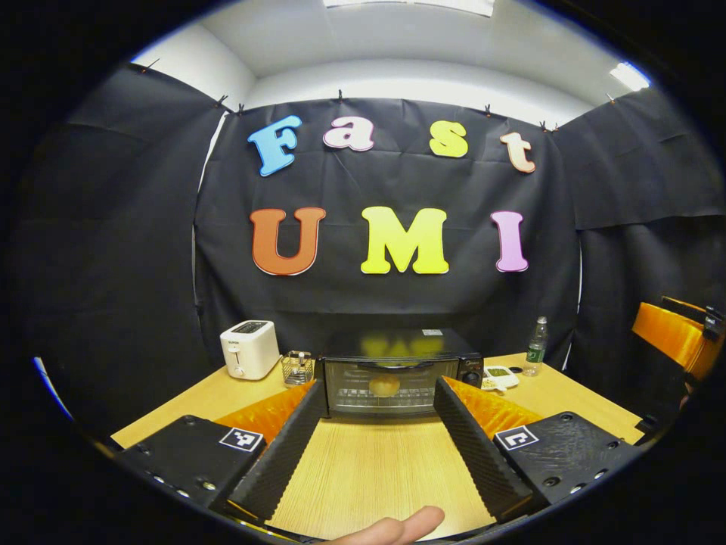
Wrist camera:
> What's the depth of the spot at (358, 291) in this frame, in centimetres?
Close to 85.1 cm.
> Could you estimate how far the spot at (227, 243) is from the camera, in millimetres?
Estimated at 841 mm.
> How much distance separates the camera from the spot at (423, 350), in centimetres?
The camera is 43.6 cm from the spot at (423, 350).
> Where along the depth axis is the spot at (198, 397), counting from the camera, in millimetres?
419 mm, roughly.
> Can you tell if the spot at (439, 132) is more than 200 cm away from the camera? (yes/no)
no
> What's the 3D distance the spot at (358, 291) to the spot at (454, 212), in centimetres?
My estimate is 50.5 cm.
